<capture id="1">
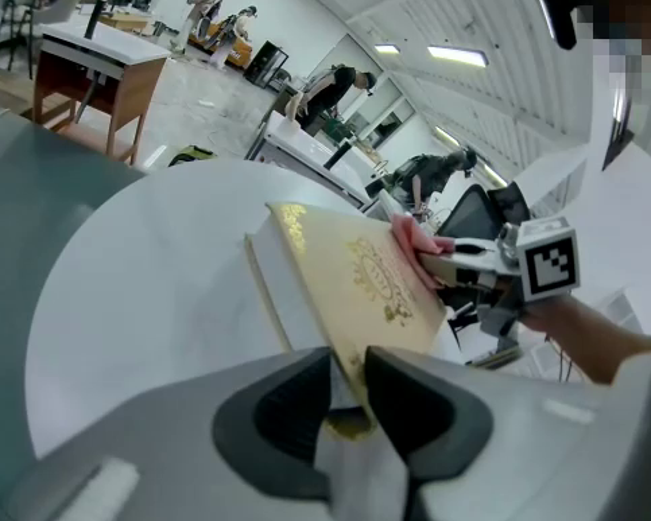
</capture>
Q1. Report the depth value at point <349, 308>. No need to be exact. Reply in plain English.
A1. I'd estimate 13 centimeters.

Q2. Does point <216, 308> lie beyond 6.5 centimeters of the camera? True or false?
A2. true

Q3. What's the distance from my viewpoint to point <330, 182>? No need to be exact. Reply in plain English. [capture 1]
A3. Approximately 105 centimeters.

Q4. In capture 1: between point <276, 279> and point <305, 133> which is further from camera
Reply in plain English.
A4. Point <305, 133> is farther.

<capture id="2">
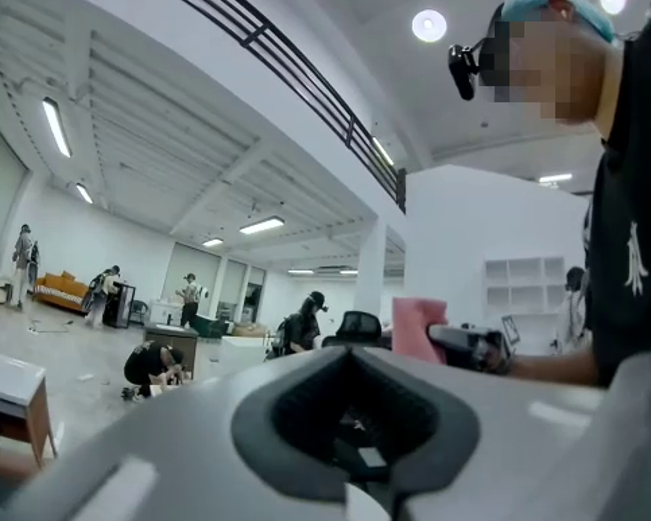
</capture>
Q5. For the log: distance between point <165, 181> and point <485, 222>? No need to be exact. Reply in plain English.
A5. Roughly 492 centimeters.

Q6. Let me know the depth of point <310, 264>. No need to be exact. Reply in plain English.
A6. 625 centimeters, roughly.

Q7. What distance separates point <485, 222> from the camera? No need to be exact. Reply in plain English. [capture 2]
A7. Estimated at 225 centimeters.

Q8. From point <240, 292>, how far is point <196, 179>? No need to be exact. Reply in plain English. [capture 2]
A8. I get 431 centimeters.

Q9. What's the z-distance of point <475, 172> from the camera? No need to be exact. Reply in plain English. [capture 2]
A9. Roughly 251 centimeters.

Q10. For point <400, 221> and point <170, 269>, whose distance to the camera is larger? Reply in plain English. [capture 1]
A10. Looks like point <400, 221>.

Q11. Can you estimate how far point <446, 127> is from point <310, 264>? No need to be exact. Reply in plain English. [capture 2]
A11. I get 552 centimeters.

